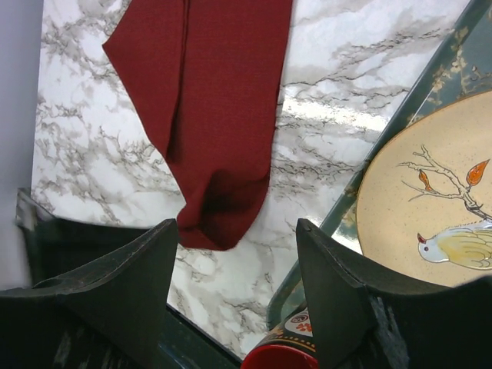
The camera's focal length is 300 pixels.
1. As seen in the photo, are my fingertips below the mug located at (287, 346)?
No.
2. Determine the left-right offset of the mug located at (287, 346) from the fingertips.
That's 34 mm right.
